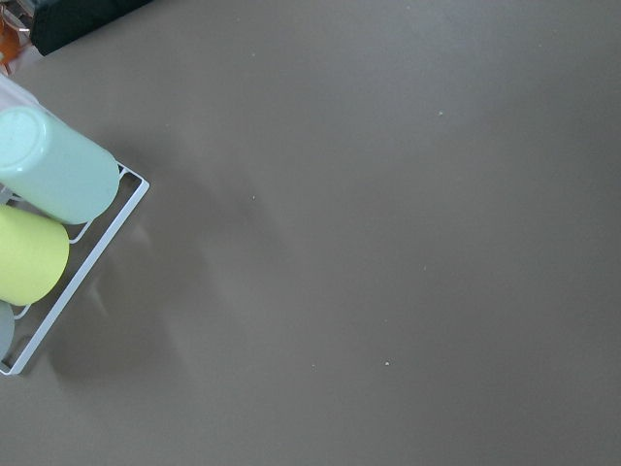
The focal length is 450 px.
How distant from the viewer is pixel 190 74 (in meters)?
0.50

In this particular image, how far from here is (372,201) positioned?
44.9cm

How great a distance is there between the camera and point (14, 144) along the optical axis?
31.3 centimetres

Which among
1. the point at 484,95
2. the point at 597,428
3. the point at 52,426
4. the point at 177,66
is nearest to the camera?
the point at 597,428

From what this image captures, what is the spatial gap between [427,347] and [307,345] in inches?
4.34

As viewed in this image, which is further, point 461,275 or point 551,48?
point 551,48

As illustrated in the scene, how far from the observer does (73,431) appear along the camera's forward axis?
41.6 cm

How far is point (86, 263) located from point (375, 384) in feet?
0.98

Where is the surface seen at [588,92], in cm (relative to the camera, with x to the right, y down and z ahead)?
(28.5, -14.7, 46.2)

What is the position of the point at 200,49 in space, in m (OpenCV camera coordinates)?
(-0.124, -0.209, 0.505)

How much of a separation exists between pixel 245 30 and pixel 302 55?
73 millimetres

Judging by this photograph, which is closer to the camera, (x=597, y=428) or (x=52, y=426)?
(x=597, y=428)

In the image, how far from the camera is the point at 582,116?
0.46 m

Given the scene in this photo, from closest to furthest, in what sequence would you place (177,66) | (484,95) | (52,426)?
(52,426) < (484,95) < (177,66)

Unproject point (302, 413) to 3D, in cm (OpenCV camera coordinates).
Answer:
(-0.8, 16.0, 40.6)

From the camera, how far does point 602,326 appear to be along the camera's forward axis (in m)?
0.41

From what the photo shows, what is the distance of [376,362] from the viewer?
1.353ft

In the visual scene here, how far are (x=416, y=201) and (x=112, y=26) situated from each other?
0.40m

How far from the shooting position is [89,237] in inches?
18.01

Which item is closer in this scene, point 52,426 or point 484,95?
point 52,426

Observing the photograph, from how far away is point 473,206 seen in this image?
1.448 ft

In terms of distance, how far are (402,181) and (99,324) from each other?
1.079 ft

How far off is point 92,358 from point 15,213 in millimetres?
162
